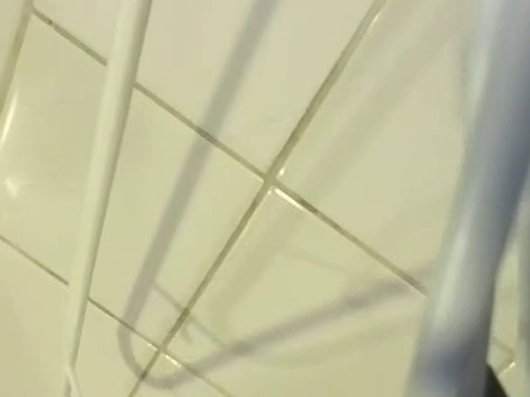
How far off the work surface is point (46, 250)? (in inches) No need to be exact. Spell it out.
zero inches

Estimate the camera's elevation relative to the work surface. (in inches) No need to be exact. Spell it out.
ten inches

